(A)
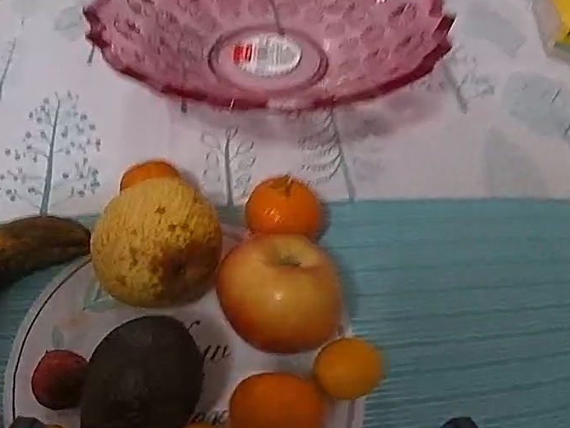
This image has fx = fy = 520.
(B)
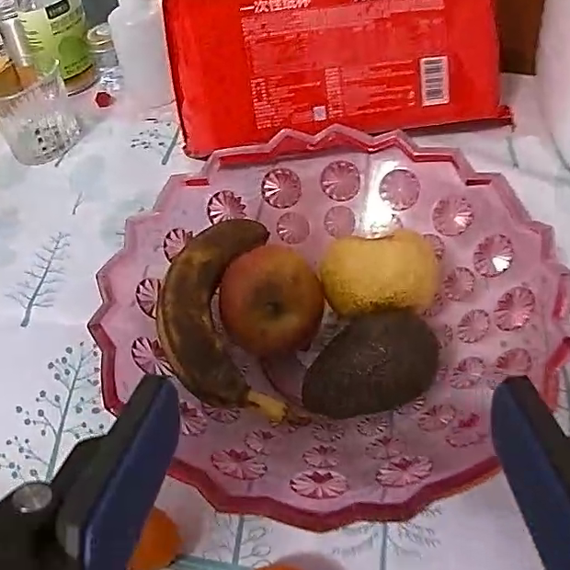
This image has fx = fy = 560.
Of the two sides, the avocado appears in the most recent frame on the right.
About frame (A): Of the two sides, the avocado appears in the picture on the left.
